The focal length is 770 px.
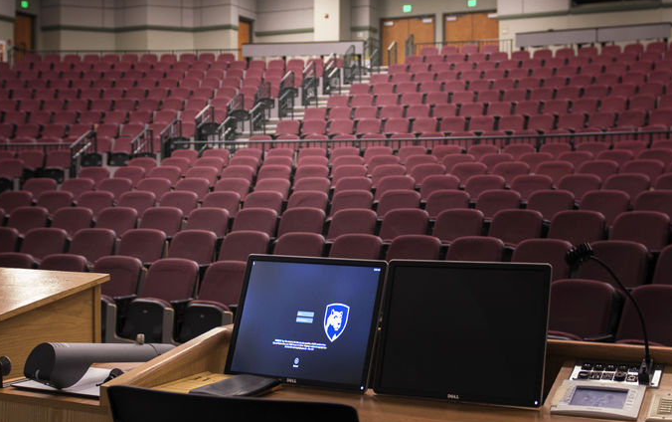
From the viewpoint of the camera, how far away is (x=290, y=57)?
16311mm

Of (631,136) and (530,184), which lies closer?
(530,184)

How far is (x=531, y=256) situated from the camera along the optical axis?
4.76 m

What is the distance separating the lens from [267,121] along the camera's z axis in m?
12.6

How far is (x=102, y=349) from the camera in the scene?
208cm

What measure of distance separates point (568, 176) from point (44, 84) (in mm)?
10579

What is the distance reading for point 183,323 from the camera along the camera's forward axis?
4826mm

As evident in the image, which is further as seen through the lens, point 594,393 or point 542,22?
point 542,22

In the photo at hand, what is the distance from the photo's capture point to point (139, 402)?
1.23 meters

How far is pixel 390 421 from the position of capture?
5.46ft

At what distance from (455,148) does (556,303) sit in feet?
14.5

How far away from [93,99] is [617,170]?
9.20 metres

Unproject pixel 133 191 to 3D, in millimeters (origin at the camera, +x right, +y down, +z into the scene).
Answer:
(-1972, -189, 7463)

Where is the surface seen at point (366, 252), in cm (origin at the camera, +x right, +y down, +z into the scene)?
(21, 28, 530)

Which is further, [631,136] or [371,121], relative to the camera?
[371,121]

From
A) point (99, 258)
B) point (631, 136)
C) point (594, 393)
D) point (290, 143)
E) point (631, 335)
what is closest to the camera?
point (594, 393)

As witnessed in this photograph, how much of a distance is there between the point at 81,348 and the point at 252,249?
3733 millimetres

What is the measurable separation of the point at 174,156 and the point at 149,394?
819 cm

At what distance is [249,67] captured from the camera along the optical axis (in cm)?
1469

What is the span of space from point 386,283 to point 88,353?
2.61 ft

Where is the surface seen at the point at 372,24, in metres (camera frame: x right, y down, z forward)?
(0.83, -4.30, 17.82)

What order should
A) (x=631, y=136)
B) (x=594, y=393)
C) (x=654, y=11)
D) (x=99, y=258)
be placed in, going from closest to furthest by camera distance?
(x=594, y=393), (x=99, y=258), (x=631, y=136), (x=654, y=11)

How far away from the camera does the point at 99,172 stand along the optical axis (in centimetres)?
873
